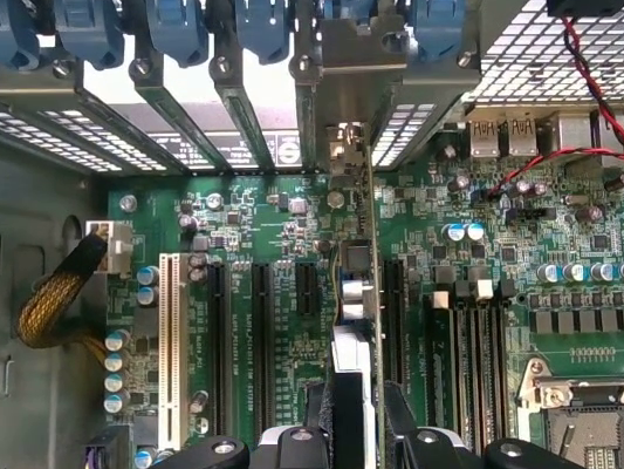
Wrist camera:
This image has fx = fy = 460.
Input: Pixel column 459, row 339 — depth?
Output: 21.6 centimeters.
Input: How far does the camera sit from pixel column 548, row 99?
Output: 18.6 centimeters or so.
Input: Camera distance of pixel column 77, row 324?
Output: Depth: 20.0 centimeters.
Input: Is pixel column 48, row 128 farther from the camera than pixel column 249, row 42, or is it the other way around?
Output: Pixel column 48, row 128, I'd say.
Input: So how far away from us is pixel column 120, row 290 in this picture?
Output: Estimated at 22.1 centimeters.
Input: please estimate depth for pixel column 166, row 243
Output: Estimated at 22.3 centimeters.
